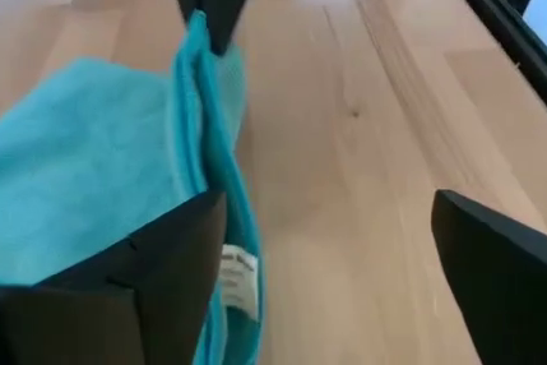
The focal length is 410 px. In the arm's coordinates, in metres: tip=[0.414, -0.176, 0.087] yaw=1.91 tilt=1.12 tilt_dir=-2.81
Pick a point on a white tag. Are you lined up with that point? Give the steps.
White tag: pixel (241, 280)
Going straight down, the gripper lands at: (314, 336)
Offset right in the picture ≈ -0.028 m
Offset up in the picture ≈ 0.005 m
Picture right, in the arm's axes = (cos(yaw), sin(yaw)) = (cos(1.91), sin(1.91)) = (-0.333, 0.943)
Picture up, in the arm's axes = (-sin(yaw), cos(yaw)) = (-0.943, -0.333)
Move = offset right × picture right + offset up × picture up = -0.028 × (-0.333, 0.943) + 0.005 × (-0.943, -0.333) = (0.005, -0.028) m
Goal = tip + move = (0.414, -0.176) + (0.005, -0.028) = (0.419, -0.204) m
Distance to move = √(0.005² + (-0.028)²) = 0.028 m
Lined up (within 0.02 m)? 0.028 ≥ 0.02, so no
